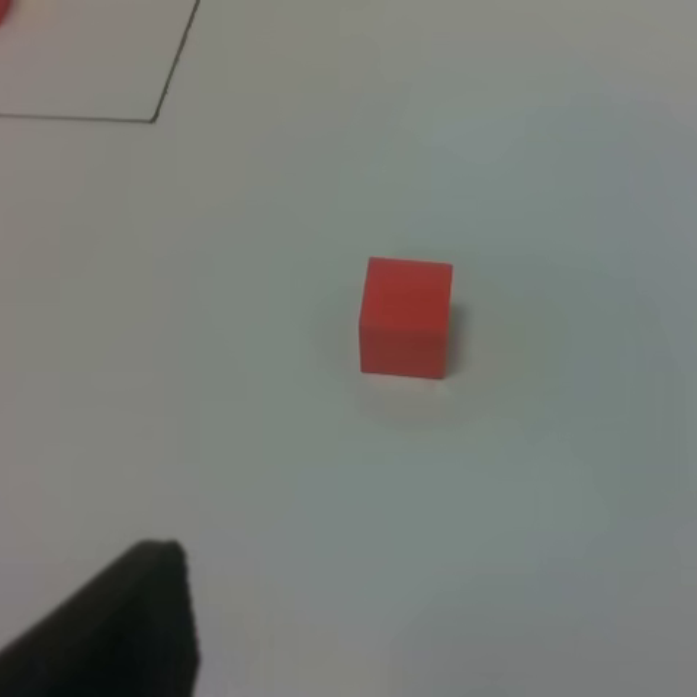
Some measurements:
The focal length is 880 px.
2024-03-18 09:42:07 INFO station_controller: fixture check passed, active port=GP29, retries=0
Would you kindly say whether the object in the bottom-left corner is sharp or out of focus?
Out of focus

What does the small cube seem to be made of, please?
Possibly painted wood or plastic

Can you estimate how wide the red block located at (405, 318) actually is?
0.040 m

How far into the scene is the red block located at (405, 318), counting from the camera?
0.393 m

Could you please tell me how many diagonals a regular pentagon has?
A regular pentagon has five diagonals.

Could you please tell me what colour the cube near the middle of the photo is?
Red

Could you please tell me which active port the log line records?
The active port recorded is GP29.

